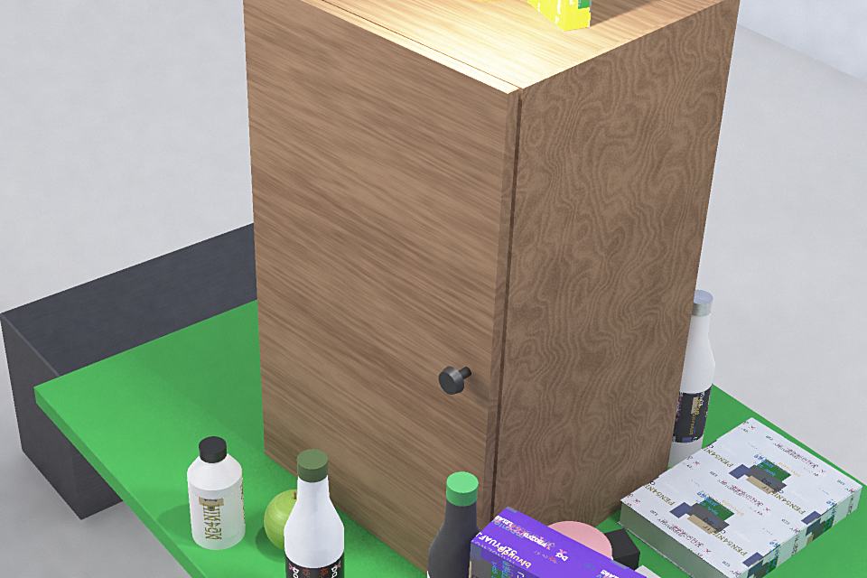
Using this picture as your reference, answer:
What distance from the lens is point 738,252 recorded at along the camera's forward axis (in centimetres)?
389.5

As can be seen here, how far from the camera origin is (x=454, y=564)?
1.40 metres

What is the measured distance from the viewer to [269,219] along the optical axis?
1.54 m

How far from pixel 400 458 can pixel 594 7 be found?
51.4cm

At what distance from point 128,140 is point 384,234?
3.07 meters

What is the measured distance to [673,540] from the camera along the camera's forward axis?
1.61 metres

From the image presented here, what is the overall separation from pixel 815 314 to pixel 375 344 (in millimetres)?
2398

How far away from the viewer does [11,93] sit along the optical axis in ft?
14.96

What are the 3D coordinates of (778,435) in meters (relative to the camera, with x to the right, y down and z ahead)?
(0.418, 0.178, 1.757)

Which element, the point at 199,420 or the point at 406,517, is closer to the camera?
the point at 406,517

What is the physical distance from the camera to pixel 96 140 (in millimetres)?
4318

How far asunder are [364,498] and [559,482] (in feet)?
0.74

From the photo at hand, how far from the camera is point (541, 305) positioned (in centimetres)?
137.9

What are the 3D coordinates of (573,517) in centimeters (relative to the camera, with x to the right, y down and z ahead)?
(15.6, 25.5, 161.4)

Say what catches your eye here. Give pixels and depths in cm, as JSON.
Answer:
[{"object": "bottle", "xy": [455, 529], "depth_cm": 139.1}]

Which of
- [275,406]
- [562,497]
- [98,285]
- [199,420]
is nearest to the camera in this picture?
[562,497]

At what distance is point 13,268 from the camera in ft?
12.24

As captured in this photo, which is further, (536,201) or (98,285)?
(98,285)
